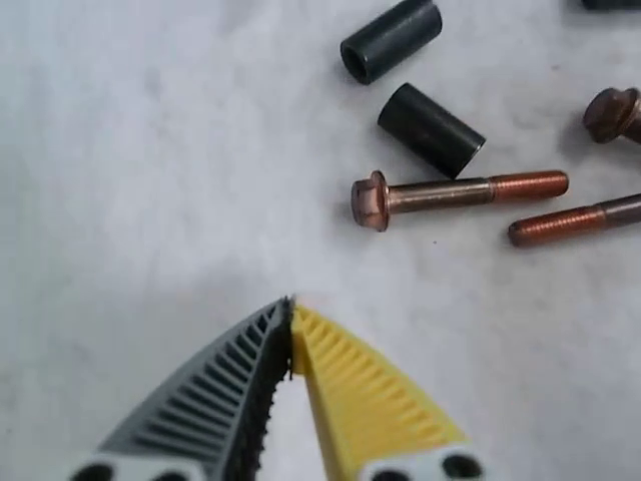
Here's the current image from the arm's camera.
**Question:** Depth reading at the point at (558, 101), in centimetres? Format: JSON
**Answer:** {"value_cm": 16.8}

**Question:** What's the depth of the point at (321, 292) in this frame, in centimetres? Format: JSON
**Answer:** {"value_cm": 15.4}

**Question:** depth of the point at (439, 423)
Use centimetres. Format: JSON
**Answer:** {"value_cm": 8.6}

